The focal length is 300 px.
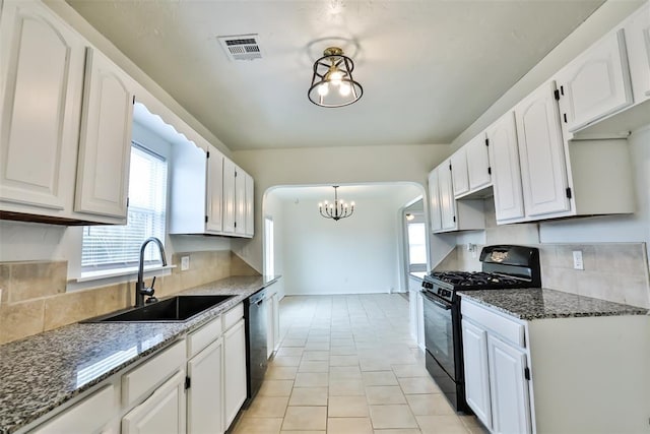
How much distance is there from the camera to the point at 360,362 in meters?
3.32

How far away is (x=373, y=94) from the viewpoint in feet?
8.74

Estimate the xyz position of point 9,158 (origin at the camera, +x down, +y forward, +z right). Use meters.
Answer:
(-0.20, 1.04, -1.09)

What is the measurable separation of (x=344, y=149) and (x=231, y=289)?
2.33 metres

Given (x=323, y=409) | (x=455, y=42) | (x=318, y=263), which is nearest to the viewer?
(x=455, y=42)

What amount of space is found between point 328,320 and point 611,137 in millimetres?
4433

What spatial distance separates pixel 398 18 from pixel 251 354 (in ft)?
8.70

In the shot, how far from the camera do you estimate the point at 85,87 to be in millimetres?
1349

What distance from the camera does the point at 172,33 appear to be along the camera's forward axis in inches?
73.0

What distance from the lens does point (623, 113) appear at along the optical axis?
141cm

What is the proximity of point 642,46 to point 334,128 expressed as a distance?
8.16ft

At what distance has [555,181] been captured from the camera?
177 cm

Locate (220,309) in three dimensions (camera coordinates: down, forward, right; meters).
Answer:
(0.61, 1.96, -0.68)

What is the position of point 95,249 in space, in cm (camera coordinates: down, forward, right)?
(20, 183, -140)

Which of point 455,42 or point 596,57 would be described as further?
point 455,42

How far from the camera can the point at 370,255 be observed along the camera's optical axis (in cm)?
796

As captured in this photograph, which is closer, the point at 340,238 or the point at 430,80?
the point at 430,80

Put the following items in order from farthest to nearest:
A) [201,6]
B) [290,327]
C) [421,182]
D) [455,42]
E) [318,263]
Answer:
[318,263], [290,327], [421,182], [455,42], [201,6]

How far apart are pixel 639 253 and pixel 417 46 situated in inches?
70.1

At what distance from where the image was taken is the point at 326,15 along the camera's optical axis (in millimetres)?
1749

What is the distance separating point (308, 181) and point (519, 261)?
255cm

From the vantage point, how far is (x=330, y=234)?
8031 millimetres

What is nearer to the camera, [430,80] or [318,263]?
[430,80]
